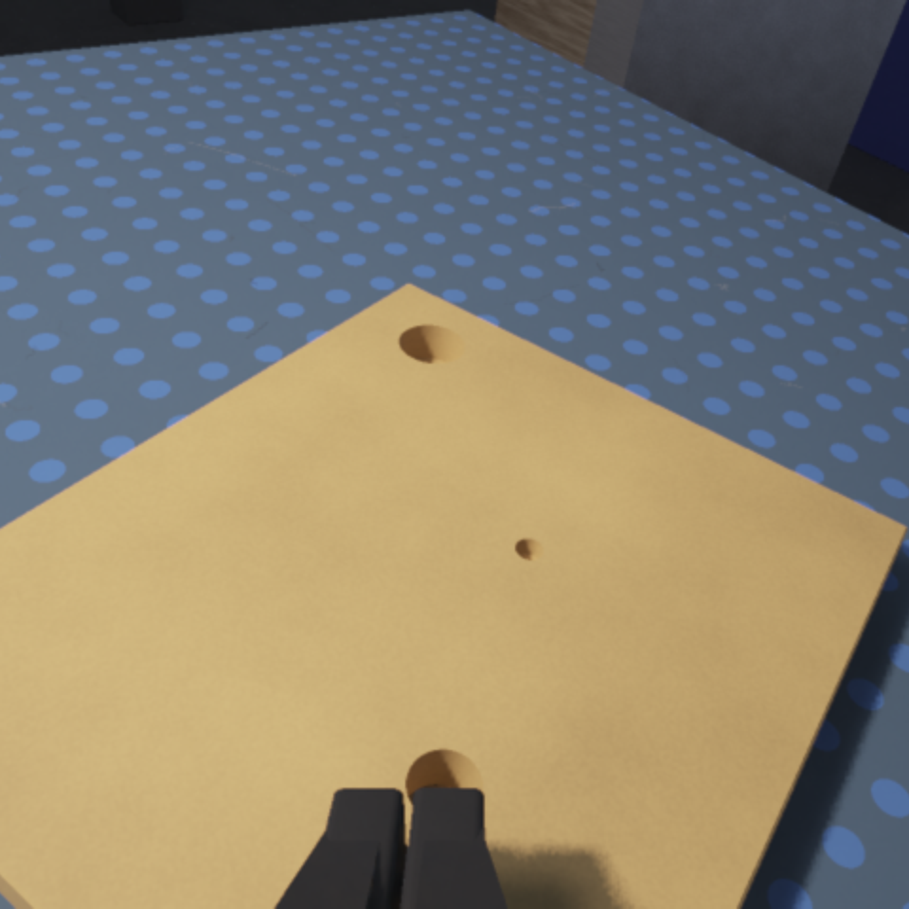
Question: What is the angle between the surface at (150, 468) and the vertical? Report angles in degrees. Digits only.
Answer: 90

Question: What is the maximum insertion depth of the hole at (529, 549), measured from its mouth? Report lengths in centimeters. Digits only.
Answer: 0.4

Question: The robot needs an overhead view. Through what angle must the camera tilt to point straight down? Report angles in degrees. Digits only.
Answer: 49

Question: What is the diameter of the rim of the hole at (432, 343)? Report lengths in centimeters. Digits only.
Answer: 1.5

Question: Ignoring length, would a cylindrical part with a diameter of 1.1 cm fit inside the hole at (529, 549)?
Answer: No.

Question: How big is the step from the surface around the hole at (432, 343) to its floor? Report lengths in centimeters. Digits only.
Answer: 1.0

